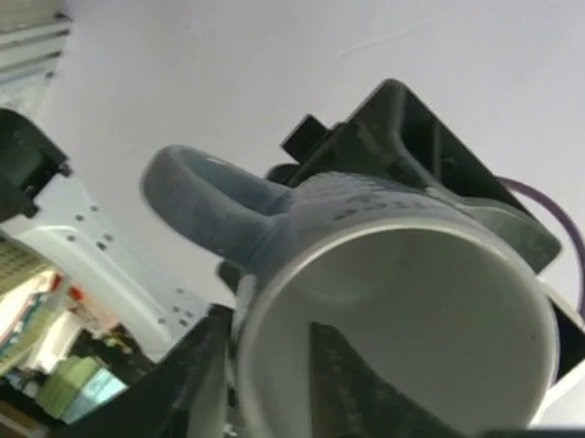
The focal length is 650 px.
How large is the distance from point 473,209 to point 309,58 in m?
0.563

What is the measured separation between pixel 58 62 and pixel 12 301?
330 millimetres

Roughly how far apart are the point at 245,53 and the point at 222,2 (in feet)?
0.207

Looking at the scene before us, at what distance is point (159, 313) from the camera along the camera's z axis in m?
0.586

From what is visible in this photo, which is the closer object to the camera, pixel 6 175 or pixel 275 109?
pixel 6 175

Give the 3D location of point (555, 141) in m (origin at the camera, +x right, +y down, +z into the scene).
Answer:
(0.301, -0.089, 0.756)

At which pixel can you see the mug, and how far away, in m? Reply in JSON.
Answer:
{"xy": [392, 310], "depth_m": 0.192}

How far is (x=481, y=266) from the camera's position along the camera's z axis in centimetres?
16.1

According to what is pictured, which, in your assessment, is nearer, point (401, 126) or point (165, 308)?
point (401, 126)

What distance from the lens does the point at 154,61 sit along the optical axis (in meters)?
0.797

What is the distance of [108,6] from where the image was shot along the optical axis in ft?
2.561

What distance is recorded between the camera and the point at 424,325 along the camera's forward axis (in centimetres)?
18.3

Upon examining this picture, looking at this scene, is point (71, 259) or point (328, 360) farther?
point (71, 259)

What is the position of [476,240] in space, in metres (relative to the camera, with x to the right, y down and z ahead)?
(0.041, 0.005, 0.146)

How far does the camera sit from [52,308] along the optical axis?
1094 mm

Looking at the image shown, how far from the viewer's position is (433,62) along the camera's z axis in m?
0.745

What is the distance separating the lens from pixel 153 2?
0.770 metres

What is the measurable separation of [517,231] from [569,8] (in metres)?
0.540
